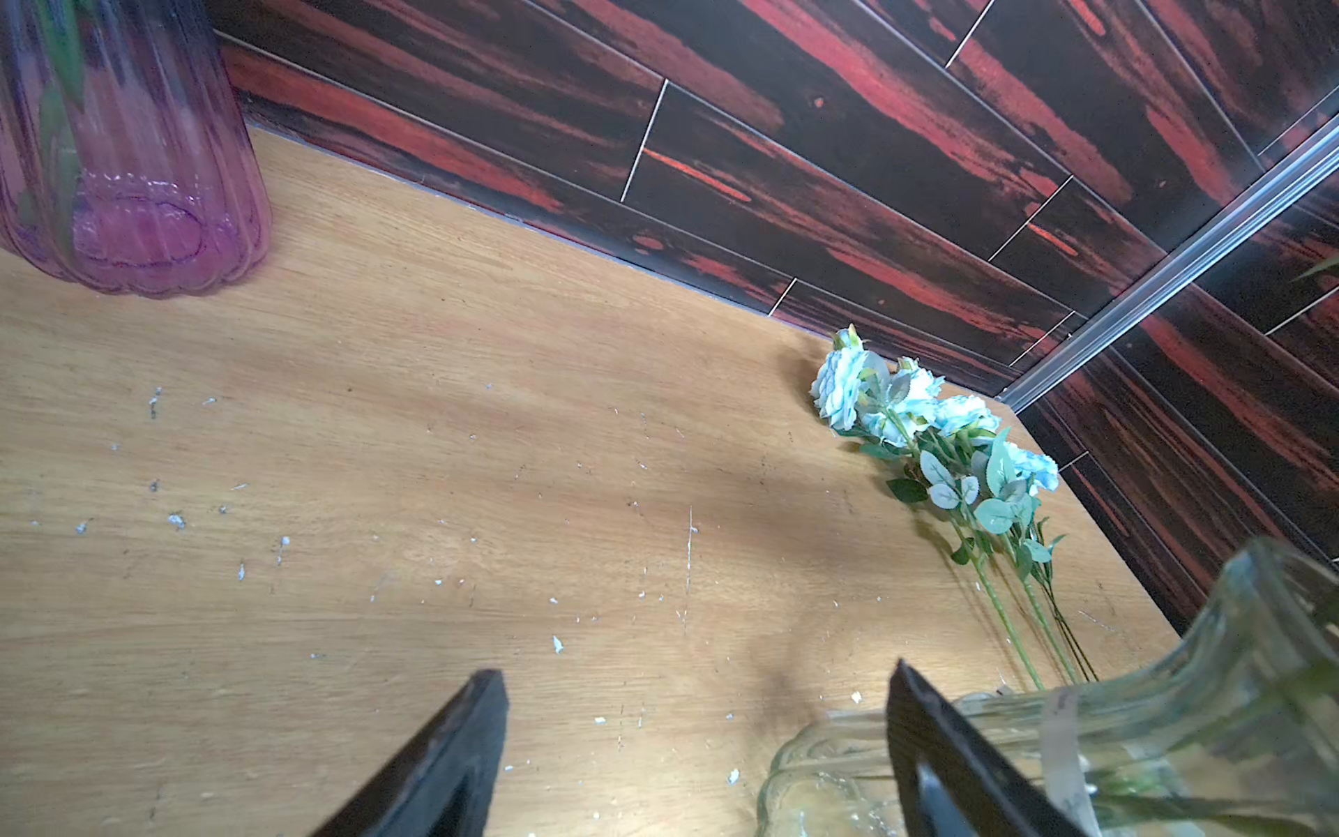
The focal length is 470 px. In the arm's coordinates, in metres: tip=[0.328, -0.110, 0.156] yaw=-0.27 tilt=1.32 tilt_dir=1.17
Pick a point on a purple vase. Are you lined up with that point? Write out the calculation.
Purple vase: pixel (132, 190)
Going straight down, the gripper lands at: (516, 821)
Error right in the picture: about -0.236 m
Error up in the picture: about 0.191 m
Picture right, in the arm's axes = (cos(yaw), sin(yaw)) = (cos(-0.27), sin(-0.27)) = (0.964, -0.267)
Picture up, in the arm's axes = (-sin(yaw), cos(yaw)) = (0.267, 0.964)
Move = error right * picture right + error up * picture up = -0.236 * (0.964, -0.267) + 0.191 * (0.267, 0.964) = (-0.177, 0.247) m
Target = tip + move = (0.328, -0.110) + (-0.177, 0.247) = (0.151, 0.137) m
Distance to move = sqrt((-0.177)^2 + 0.247^2) = 0.304 m
Lined up (within 0.02 m)? 0.304 >= 0.02, so no
